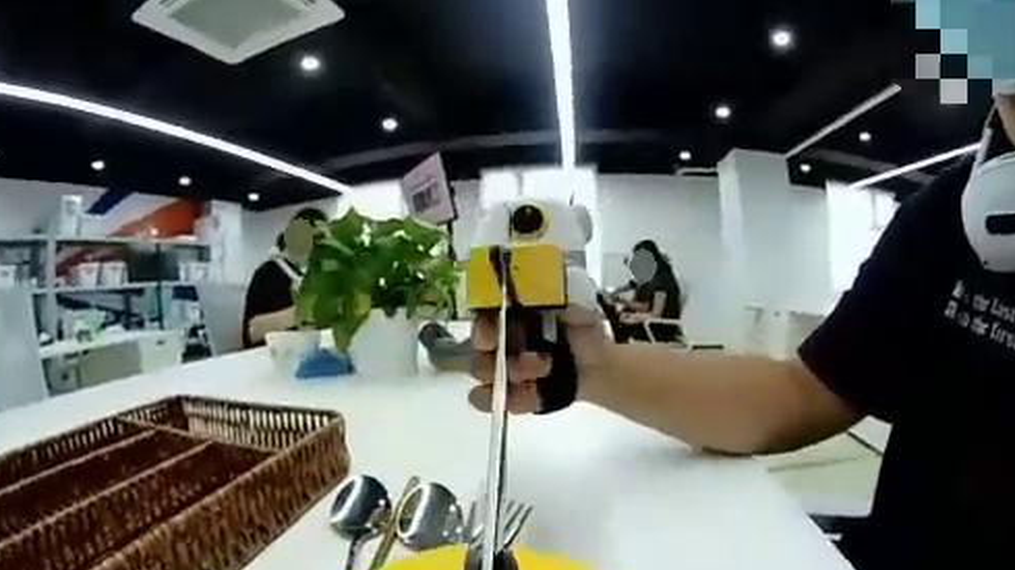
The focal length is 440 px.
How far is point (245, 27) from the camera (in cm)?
152.7
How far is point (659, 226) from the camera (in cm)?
409.6
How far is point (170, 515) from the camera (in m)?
0.225
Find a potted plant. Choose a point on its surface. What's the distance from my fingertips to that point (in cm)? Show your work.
Where the fingertips would meet: pixel (485, 499), depth ≈ 12.4 cm
Potted plant: pixel (375, 274), depth ≈ 72.1 cm
Forward = object depth − fingertip depth = 72.1 − 12.4 = 59.7 cm
Right of the fingertips ≈ -19.8 cm
Down from the fingertips ≈ -14.5 cm
Total distance = √(forward² + right² + down²) = √(59.7² + (-19.8)² + (-14.5)²) = 64.5 cm
